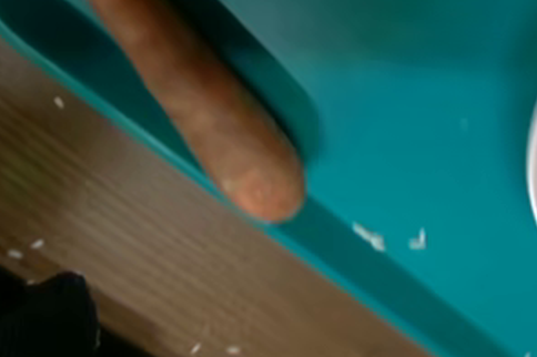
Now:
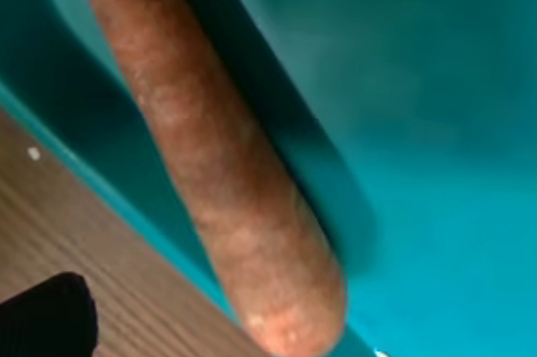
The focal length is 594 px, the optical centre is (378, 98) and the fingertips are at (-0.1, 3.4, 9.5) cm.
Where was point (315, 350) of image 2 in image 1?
[282, 208]
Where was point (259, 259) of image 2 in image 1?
[218, 134]
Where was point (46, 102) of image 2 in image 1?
[51, 46]
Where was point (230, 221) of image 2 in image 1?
[190, 108]
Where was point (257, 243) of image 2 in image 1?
[213, 121]
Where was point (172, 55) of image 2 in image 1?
out of view
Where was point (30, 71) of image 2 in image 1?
[37, 27]
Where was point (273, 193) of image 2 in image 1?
[218, 83]
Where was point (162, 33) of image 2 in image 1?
out of view
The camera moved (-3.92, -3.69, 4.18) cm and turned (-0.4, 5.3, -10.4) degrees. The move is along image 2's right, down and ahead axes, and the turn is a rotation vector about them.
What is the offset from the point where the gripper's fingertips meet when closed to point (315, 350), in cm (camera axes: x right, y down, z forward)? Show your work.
In image 1: (282, 208)
Lens distortion: small
Corrected for the turn = (282, 208) rotated by (0.4, -5.3, 10.4) degrees = (207, 181)
Shift in y = 181 - 350 = -169 px
Pixels from centre = 181 - 98 = 83 px
Depth = (focal length × move down - pixels from centre × move ahead) / shift = (594 × (-3.69) - 83 × 4.18) / (-169) = (-2191.86 - 346.94) / (-169) = -2538.8 / (-169) = 15.0 cm
Right of the camera = (x - centre x) × depth / focal length = (315 - 378) × 15.0 / 594 = -1.6 cm
Down from the camera = (y - centre y) × depth / focal length = (350 - 98) × 15.0 / 594 = 6.4 cm
From the fingertips = (right, down, depth) - fingertips = (-1.6, 6.4, 15.0) - (-0.1, 3.4, 9.5) = (-1.5, 3.0, 5.5) cm
Between the fingers? no
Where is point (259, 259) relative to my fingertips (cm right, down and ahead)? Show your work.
In image 1: (218, 134)
Lens distortion: small
Corrected for the turn = (218, 134) rotated by (0.4, -5.3, 10.4) degrees = (154, 95)
Shift in y = 95 - 259 = -164 px
Pixels from centre = 95 - 98 = -3 px
Depth = (focal length × move down - pixels from centre × move ahead) / shift = (594 × (-3.69) - (-3) × 4.18) / (-164) = (-2191.86 - (-12.54)) / (-164) = -2179.32 / (-164) = 13.3 cm
Right of the camera = (x - centre x) × depth / focal length = (259 - 378) × 13.3 / 594 = -2.7 cm
Down from the camera = (y - centre y) × depth / focal length = (259 - 98) × 13.3 / 594 = 3.6 cm
From the fingertips = (right, down, depth) - fingertips = (-2.7, 3.6, 13.3) - (-0.1, 3.4, 9.5) = (-2.6, 0.2, 3.8) cm
Between the fingers? no
